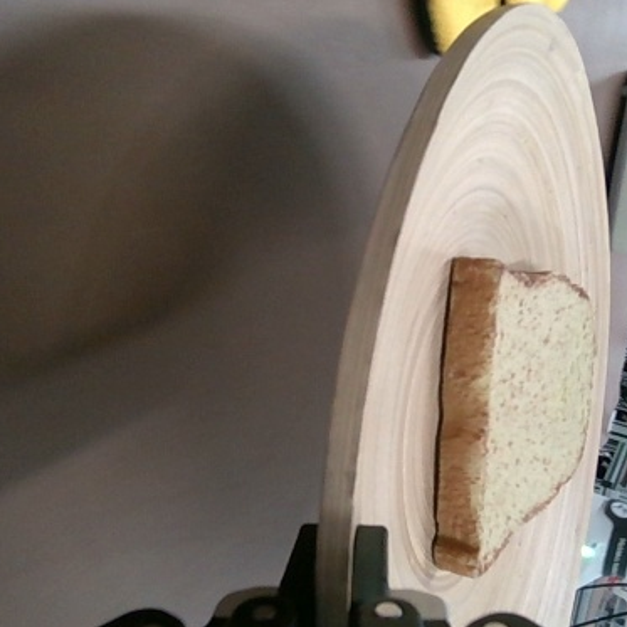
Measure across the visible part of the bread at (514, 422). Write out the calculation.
Real span ~ 10.7 cm
Endpoints: (506, 544), (525, 271)
Span in pixels = sqrt((525 - 506)**2 + (544 - 271)**2) = 274 px
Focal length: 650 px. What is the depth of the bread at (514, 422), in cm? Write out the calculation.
Depth = focal length * real span / span in pixels = 650 * 10.7 / 274 = 25.4 cm
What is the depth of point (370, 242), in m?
0.142
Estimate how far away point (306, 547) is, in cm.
14.8
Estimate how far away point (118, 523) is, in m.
0.239
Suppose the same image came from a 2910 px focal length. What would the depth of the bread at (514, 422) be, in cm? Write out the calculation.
Depth = focal length * real span / span in pixels = 2910 * 10.7 / 274 = 113.6 cm
